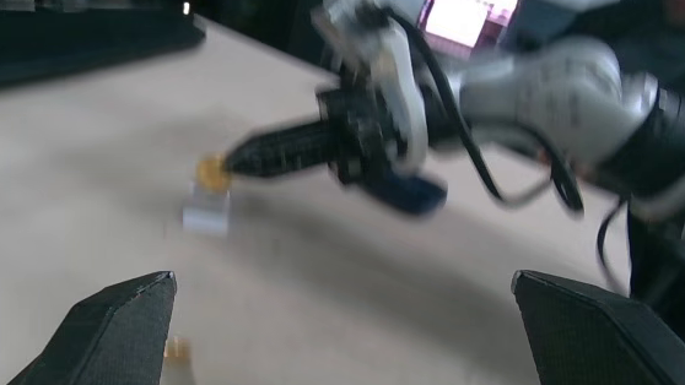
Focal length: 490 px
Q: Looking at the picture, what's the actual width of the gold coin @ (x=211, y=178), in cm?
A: About 2.0cm
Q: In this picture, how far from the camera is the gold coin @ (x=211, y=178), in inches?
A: About 11.9in
